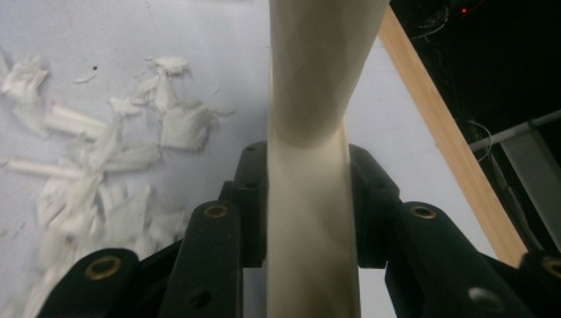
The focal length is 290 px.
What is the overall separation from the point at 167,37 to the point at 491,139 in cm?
155.0

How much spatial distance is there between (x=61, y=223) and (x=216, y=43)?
0.481 feet

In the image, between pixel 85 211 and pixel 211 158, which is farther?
pixel 211 158

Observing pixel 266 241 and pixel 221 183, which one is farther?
pixel 221 183

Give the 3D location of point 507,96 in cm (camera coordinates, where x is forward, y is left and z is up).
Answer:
(130.9, -104.4, 28.7)

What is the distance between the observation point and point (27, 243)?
0.12 meters

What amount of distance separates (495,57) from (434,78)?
0.32 m

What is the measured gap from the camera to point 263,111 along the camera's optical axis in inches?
7.99

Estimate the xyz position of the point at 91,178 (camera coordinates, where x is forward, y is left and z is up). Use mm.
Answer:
(139, 91, -9)

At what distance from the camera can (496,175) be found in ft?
4.44

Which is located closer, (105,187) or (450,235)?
(450,235)

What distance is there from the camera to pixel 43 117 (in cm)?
13.9

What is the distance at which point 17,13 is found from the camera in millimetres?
153

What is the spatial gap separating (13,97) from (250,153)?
4.91 inches

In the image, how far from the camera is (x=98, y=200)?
0.448 ft

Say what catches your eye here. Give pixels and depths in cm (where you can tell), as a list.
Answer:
- cream handle [307,85]
- scraps [99,164]: 14.2 cm

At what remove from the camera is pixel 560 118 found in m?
1.13

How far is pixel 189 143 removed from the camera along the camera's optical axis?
168 mm
